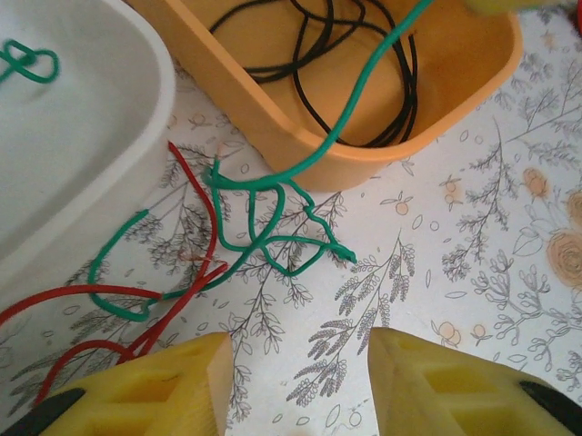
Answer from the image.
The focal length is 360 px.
Q: How far ahead, along the approach direction, is the orange tray @ (x=469, y=52) from the gripper fingers? [inches] No need to be exact.
A: 7 inches.
Q: Moving forward 11 inches along where it's aimed, does the hand stay short of the white tray @ (x=84, y=147)?
A: No.
Q: The gripper must shift which way to line up with the white tray @ (x=84, y=147), left or right?
A: Left.
Q: The orange tray @ (x=469, y=52) — left of the gripper or not?
A: No.
Q: In the gripper's own coordinates, how far up or down is the white tray @ (x=84, y=147) from its approach axis? [inches] No need to be exact.
A: Up by 1 inch.
